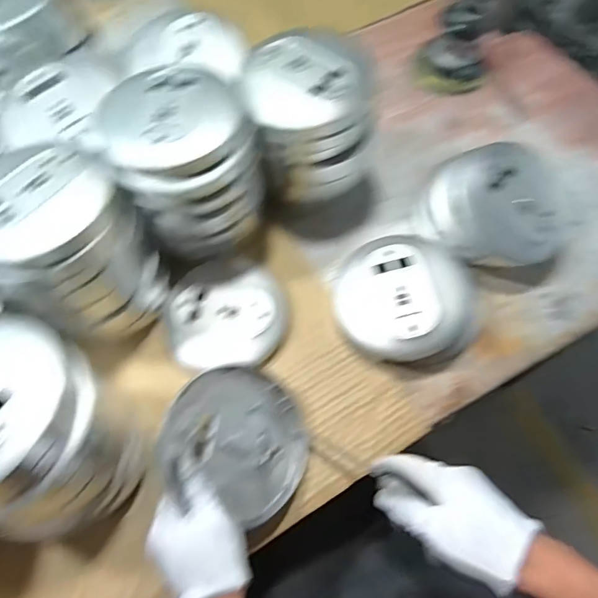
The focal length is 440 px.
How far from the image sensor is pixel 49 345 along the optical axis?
32.4cm

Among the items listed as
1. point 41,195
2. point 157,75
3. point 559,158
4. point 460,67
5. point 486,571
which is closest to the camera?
point 486,571

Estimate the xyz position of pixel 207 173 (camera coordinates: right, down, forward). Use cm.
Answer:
(-8.7, -11.9, 41.4)

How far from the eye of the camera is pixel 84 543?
397 mm

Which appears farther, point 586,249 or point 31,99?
point 586,249

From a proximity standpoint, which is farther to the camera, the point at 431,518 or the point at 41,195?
the point at 41,195

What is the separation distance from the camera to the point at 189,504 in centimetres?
34.8

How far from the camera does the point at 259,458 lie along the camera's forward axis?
0.409 m

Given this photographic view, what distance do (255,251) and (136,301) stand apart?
150mm

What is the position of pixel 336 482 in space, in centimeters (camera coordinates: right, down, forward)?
(3.6, 17.4, 41.5)

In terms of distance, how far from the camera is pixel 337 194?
0.553 meters

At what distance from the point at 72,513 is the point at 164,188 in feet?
0.929

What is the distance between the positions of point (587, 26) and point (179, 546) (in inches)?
51.99

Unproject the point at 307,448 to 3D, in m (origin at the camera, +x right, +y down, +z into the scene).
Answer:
(0.008, 0.144, 0.423)

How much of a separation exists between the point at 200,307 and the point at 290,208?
16.7cm

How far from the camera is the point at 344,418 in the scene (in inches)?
17.09

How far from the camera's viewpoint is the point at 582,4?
3.354 ft

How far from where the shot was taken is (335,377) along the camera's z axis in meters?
0.448

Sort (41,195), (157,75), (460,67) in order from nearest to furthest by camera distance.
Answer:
1. (41,195)
2. (157,75)
3. (460,67)

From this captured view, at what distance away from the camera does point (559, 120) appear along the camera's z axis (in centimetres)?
59.2

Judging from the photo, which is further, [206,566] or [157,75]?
[157,75]

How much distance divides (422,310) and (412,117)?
0.355 meters

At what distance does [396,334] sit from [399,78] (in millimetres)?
433
